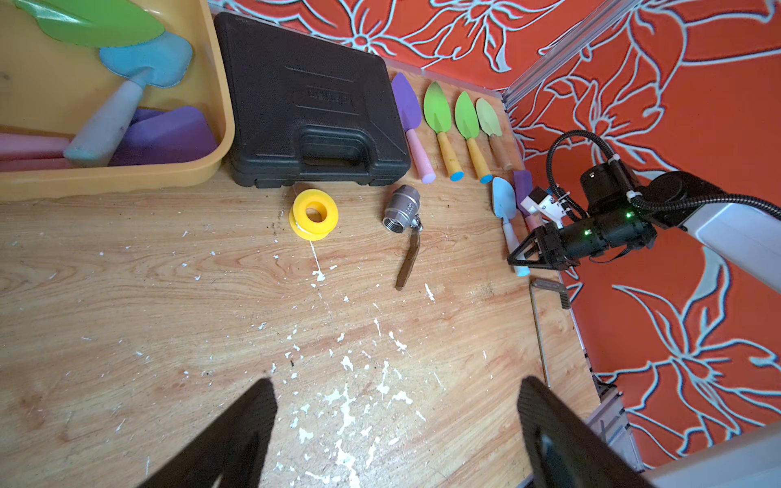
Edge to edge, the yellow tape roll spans 5.7 cm.
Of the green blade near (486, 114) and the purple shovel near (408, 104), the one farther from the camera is the green blade.
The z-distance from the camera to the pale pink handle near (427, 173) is 45.4 cm.
